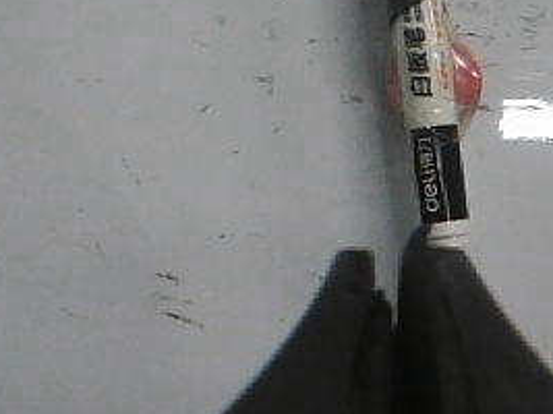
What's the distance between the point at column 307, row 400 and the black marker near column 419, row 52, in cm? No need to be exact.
Roughly 21 cm.
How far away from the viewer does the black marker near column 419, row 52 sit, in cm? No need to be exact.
Estimated at 29 cm.
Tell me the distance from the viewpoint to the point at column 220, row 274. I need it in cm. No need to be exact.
32 cm, roughly.
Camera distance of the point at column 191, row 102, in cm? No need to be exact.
It's 32 cm away.
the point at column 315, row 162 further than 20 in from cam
nope
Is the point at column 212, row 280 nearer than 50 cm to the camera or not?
yep
